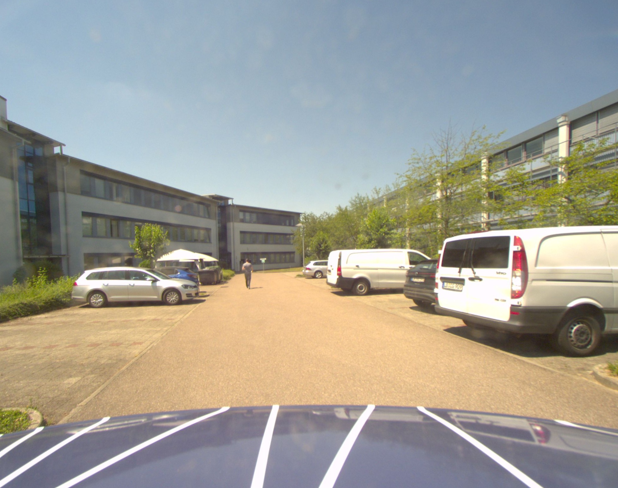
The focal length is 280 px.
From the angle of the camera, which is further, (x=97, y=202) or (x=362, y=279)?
(x=97, y=202)

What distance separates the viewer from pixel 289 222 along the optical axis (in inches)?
1979

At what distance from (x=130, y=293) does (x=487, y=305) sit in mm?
10401

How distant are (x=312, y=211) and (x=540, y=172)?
2471 cm

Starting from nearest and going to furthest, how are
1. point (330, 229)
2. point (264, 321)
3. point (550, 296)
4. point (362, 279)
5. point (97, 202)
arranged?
point (550, 296)
point (264, 321)
point (362, 279)
point (97, 202)
point (330, 229)

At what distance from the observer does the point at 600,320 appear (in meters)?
4.43

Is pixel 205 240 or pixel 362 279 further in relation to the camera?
pixel 205 240

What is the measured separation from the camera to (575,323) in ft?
14.5

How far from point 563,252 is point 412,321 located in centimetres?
360

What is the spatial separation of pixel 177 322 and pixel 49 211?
1902cm

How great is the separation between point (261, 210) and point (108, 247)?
25.5 meters

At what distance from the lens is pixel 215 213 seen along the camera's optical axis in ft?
122

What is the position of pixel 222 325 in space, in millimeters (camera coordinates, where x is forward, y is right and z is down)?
(7118, -2345, 2170)

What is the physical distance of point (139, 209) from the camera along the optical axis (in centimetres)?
2508

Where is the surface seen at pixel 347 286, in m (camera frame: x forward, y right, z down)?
(11.41, 1.44, 1.72)

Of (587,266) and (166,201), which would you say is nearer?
(587,266)

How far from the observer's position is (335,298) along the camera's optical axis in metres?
11.7

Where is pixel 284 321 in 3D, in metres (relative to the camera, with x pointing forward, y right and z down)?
(7.52, -0.70, 2.11)

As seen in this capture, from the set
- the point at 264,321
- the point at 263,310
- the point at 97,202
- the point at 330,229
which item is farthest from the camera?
the point at 330,229

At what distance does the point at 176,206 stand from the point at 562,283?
32255mm

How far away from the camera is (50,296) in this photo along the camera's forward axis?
8.95 metres

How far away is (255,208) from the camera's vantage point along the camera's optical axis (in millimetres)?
44175

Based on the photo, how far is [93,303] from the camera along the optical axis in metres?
9.09
